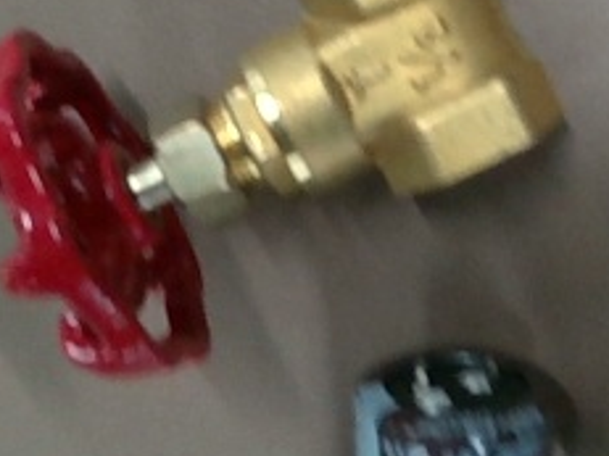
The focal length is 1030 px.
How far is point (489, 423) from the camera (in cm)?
14.5
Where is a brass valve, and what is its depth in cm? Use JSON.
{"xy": [407, 80], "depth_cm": 13.5}
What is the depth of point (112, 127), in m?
0.156
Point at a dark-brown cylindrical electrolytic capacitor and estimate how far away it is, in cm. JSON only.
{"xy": [454, 423], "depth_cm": 14.5}
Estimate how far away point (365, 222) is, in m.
0.167
